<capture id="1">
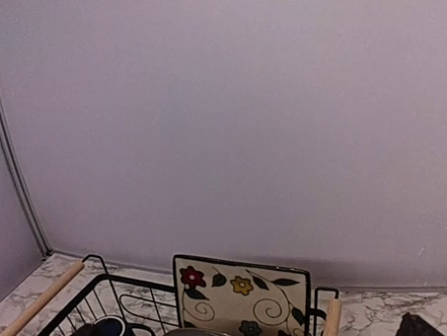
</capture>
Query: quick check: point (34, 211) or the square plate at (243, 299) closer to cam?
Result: the square plate at (243, 299)
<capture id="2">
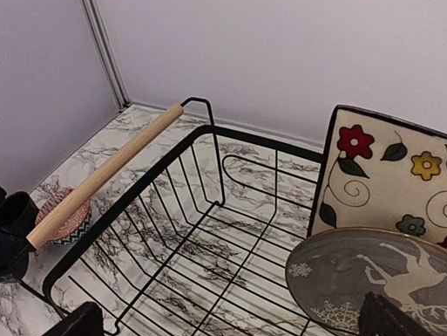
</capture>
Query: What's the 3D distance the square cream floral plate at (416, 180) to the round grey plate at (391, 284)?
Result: approx. 111 millimeters
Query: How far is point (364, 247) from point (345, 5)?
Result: approx. 368 millimeters
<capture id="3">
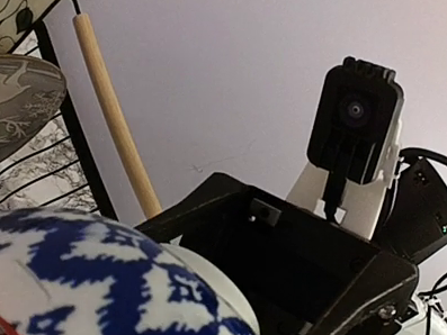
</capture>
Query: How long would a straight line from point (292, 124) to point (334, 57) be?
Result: approx. 139 millimeters
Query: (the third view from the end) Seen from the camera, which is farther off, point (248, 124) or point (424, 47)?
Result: point (248, 124)
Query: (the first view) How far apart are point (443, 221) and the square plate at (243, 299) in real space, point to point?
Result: approx. 416 millimeters
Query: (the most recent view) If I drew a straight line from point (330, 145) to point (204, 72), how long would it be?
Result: approx. 506 millimeters
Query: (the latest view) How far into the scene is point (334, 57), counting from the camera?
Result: approx. 616 millimeters
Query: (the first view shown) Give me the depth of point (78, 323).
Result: approx. 683 millimeters
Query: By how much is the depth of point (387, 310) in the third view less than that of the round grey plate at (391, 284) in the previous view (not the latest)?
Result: 112 millimeters
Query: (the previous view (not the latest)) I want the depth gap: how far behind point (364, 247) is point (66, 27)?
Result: approx. 418 millimeters
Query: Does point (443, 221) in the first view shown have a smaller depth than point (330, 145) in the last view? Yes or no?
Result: no
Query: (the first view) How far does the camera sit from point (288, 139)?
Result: approx. 608 millimeters
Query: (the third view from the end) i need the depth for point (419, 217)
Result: approx. 574 millimeters
